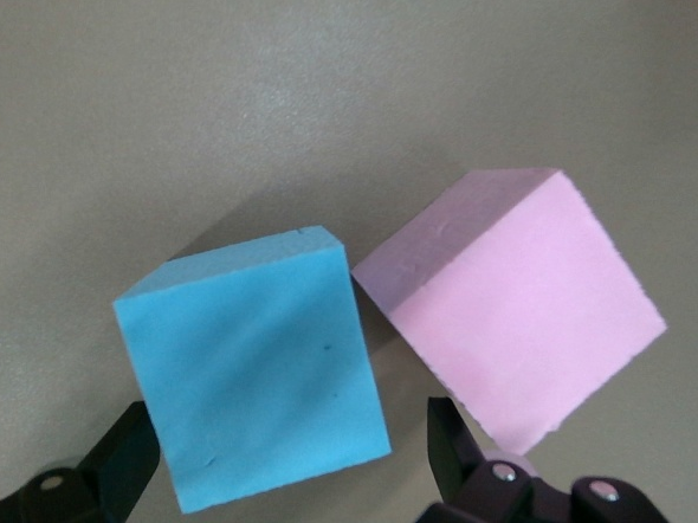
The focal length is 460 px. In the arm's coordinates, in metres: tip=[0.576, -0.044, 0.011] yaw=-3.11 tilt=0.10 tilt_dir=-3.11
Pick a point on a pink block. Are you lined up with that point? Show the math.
Pink block: at (505, 283)
Where the gripper would land: (293, 407)
Error right in the image: about 0.053 m
Error up in the image: about 0.052 m
Image right, in the arm's axes = (cos(yaw), sin(yaw)) = (cos(-3.11), sin(-3.11)) = (-1.000, -0.032)
Image up, in the arm's axes = (-sin(yaw), cos(yaw)) = (0.032, -1.000)
Move = error right * image right + error up * image up = 0.053 * (-1.000, -0.032) + 0.052 * (0.032, -1.000) = (-0.051, -0.054) m
Target = tip + move = (0.576, -0.044) + (-0.051, -0.054) = (0.525, -0.098) m
Length of the move = sqrt((-0.051)^2 + (-0.054)^2) = 0.074 m
Lined up (within 0.02 m)? 0.074 >= 0.02, so no
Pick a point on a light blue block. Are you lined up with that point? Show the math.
Light blue block: at (243, 336)
Where the gripper would land: (293, 407)
Error right in the image: about -0.014 m
Error up in the image: about 0.041 m
Image right, in the arm's axes = (cos(yaw), sin(yaw)) = (cos(-3.11), sin(-3.11)) = (-1.000, -0.032)
Image up, in the arm's axes = (-sin(yaw), cos(yaw)) = (0.032, -1.000)
Move = error right * image right + error up * image up = -0.014 * (-1.000, -0.032) + 0.041 * (0.032, -1.000) = (0.015, -0.041) m
Target = tip + move = (0.576, -0.044) + (0.015, -0.041) = (0.591, -0.085) m
Length of the move = sqrt(0.015^2 + (-0.041)^2) = 0.044 m
Lined up (within 0.02 m)? 0.044 >= 0.02, so no
